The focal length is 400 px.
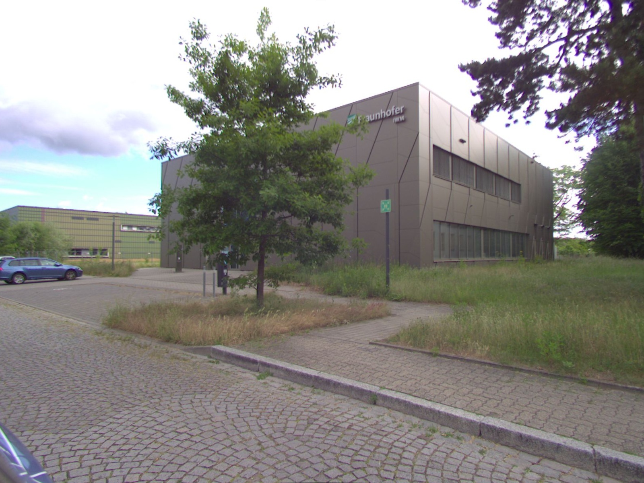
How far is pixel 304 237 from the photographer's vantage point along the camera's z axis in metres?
9.94

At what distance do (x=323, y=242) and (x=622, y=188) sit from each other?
141 feet

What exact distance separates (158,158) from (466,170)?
21.4 metres

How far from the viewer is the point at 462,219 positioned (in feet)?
79.8

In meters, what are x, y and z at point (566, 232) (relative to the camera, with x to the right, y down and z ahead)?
(48.42, -1.69, 79.25)

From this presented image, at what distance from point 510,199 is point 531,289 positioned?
20.1 metres

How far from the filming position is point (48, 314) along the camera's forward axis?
12.0 metres

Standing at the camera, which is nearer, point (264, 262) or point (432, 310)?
point (264, 262)

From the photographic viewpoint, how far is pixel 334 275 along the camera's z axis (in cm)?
1600

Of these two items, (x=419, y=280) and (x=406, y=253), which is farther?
(x=406, y=253)

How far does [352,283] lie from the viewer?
49.1ft

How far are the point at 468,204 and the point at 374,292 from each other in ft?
47.8

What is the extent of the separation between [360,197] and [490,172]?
71.0 feet

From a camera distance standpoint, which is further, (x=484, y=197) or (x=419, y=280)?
(x=484, y=197)

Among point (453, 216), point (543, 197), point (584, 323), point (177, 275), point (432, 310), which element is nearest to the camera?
point (584, 323)

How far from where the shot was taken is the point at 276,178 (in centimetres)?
876

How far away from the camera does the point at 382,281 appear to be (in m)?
15.4

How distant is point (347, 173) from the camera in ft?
29.3

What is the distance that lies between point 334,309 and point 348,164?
3.54 m

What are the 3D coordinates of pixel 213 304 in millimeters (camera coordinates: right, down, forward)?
(-3187, 1807, 11885)

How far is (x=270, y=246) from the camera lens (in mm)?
11181

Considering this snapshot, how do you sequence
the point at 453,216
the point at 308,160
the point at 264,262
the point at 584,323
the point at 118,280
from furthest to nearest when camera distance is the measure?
the point at 118,280 > the point at 453,216 > the point at 264,262 > the point at 308,160 > the point at 584,323

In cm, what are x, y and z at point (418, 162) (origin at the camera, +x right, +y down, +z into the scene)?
(501, -395, 2068)
